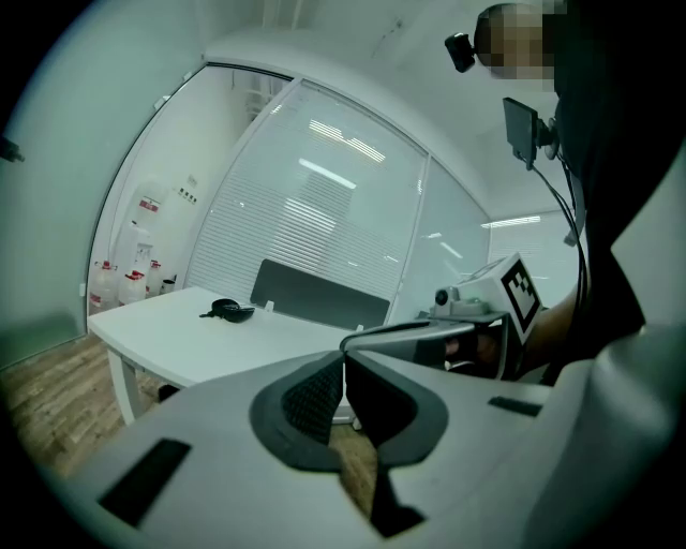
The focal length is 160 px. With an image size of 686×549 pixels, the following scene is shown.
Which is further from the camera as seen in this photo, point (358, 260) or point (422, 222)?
point (422, 222)

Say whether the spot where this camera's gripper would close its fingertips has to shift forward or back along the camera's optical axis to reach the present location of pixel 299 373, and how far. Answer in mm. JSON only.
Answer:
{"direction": "back", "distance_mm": 38}

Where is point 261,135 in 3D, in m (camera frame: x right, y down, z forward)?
(-0.477, -0.811, 0.707)

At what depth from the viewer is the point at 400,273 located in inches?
41.50

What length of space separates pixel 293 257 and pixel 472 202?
1935 mm

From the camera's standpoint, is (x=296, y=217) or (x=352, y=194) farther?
(x=352, y=194)

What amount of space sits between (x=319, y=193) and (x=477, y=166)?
7.134ft

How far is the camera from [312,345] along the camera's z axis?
1.824 feet

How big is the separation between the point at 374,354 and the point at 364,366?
0.019m

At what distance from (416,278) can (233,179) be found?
51.04 inches

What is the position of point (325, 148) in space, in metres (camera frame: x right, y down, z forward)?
(-0.109, -0.783, 0.849)

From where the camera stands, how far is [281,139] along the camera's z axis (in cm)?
75.2

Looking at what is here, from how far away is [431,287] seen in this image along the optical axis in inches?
46.24

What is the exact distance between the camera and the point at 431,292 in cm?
117.6

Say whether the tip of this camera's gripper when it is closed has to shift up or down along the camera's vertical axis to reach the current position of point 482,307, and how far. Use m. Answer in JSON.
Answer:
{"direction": "up", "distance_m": 0.026}

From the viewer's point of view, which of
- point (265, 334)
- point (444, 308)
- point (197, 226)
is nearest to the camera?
point (444, 308)

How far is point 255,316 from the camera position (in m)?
0.618

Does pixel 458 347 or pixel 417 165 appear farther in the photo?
pixel 417 165

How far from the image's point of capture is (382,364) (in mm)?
83

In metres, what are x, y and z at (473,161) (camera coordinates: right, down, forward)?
(1.642, -1.436, 1.459)

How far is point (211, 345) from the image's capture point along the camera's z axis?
1.027 ft

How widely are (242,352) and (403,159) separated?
151.2cm

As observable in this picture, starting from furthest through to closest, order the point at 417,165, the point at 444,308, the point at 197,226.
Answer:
1. the point at 417,165
2. the point at 197,226
3. the point at 444,308

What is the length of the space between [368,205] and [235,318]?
36.30 inches

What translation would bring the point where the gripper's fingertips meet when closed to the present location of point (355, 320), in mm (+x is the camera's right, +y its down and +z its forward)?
(62, 206, 797)

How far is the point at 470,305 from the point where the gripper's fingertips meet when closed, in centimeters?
10.6

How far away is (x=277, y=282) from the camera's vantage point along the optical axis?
0.751 metres
